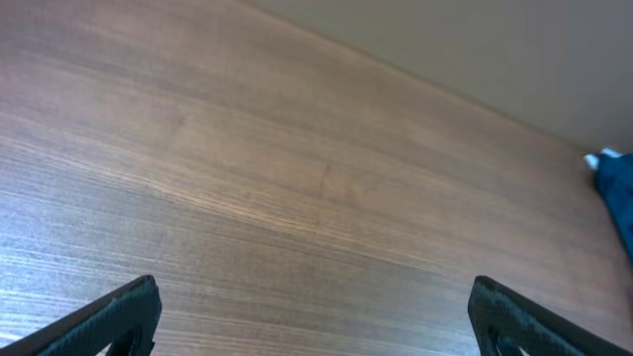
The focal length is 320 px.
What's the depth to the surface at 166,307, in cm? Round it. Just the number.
23

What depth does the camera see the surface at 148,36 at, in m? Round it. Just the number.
0.39

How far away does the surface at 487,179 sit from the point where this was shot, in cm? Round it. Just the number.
49

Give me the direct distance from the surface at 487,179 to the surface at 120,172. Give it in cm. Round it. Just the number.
48

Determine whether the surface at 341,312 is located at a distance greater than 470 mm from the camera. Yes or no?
no

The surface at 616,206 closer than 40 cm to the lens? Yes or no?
no

